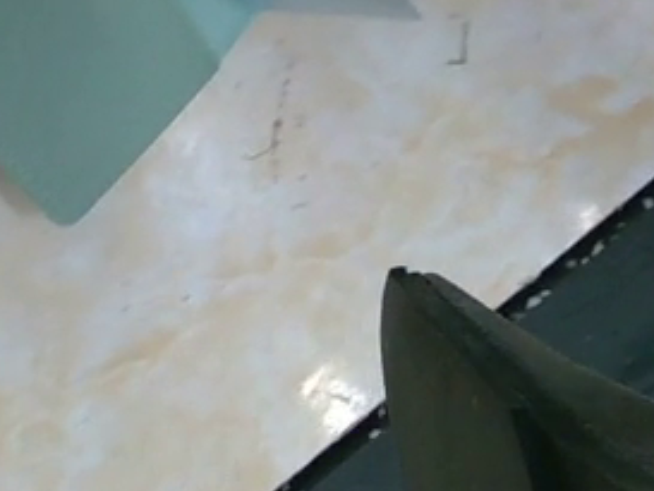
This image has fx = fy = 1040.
Q: Out of the point at (37, 190) and the point at (226, 298), which is closer in?
A: point at (37, 190)
Q: Can you tell how far the point at (427, 106) is from the camera (m)?
A: 0.308
Q: Which object has the greater depth, the point at (94, 17) or the point at (161, 211)?
A: point at (161, 211)
Q: The point at (226, 298) to the point at (37, 190), how far (m)?
A: 0.068
Q: I'd like to know the distance between the point at (140, 152) and the point at (427, 106). Answer in m.
A: 0.096
Q: The point at (166, 39) — depth (m)?
A: 0.245
Q: Find the depth of the point at (140, 152). Answer in m.
A: 0.250
Q: distance from the point at (161, 211) to the point at (166, 39) (m)?
A: 0.047
